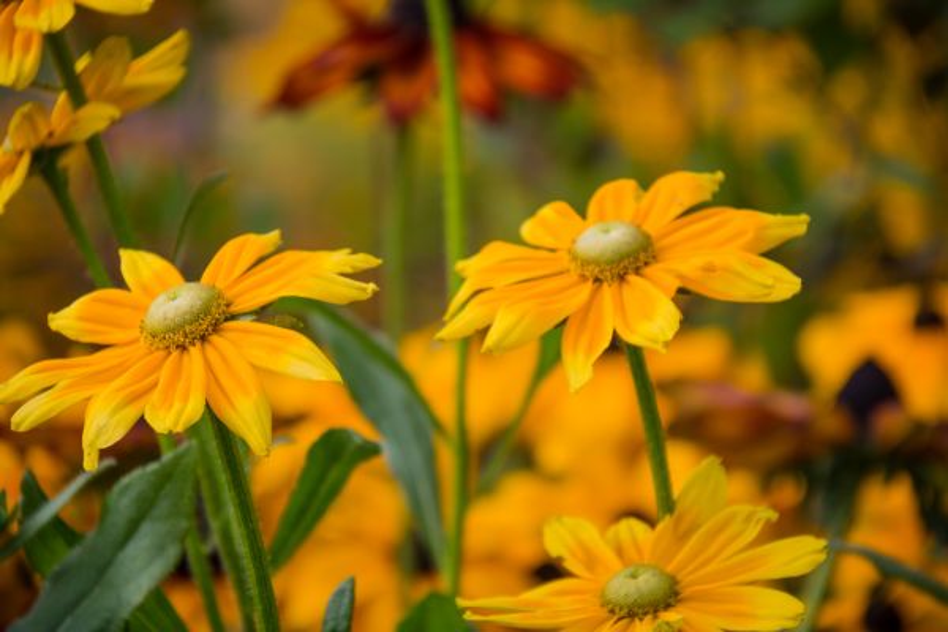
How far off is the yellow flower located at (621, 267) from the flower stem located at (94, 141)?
The flower stem located at (94, 141) and the yellow flower located at (621, 267) sit about 12.4 cm from each other.
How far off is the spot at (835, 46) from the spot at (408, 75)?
The spot at (408, 75) and the spot at (835, 46) sit about 28.2 cm from each other.
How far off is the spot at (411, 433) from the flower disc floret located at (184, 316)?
The flower disc floret located at (184, 316) and the spot at (411, 433) sit about 16.4 cm from each other.
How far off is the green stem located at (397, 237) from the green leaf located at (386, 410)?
The green leaf located at (386, 410) and the green stem located at (397, 237) sit about 11.6 cm from each other.
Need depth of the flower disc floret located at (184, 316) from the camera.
The camera sees the flower disc floret located at (184, 316) at a depth of 44.3 cm.
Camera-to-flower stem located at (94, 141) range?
Looking through the camera, the flower stem located at (94, 141) is about 49.7 cm away.
